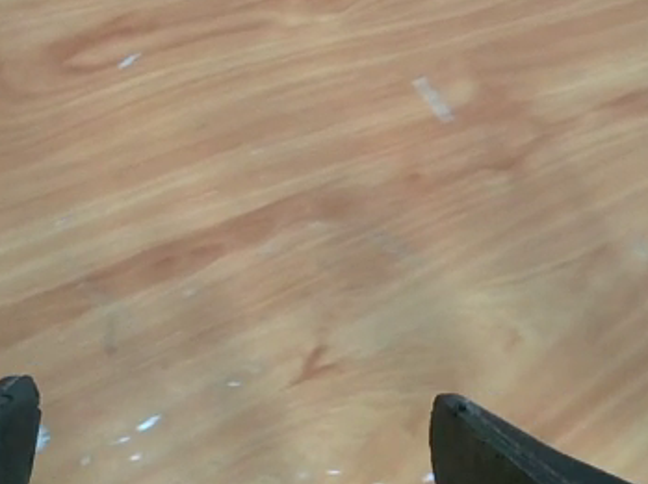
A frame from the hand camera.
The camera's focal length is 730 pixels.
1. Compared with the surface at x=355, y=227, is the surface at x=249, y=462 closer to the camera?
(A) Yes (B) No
A
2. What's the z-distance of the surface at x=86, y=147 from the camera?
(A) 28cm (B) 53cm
A
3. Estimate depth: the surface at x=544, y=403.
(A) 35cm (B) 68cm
A
